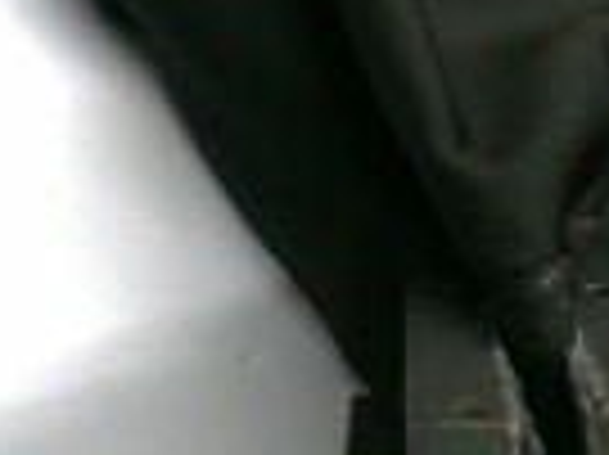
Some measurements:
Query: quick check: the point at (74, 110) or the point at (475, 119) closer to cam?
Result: The point at (475, 119) is in front.
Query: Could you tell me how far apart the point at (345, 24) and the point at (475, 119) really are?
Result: Best guess: 20 millimeters.
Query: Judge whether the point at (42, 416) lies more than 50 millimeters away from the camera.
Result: Yes
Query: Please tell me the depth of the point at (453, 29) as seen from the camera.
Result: That's 126 millimeters.
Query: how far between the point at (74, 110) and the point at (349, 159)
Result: It's about 39 millimeters.
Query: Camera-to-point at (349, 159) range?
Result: 125 millimeters, roughly.
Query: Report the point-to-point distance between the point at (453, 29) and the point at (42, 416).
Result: The distance is about 69 millimeters.
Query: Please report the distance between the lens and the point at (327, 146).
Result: Maybe 127 millimeters.
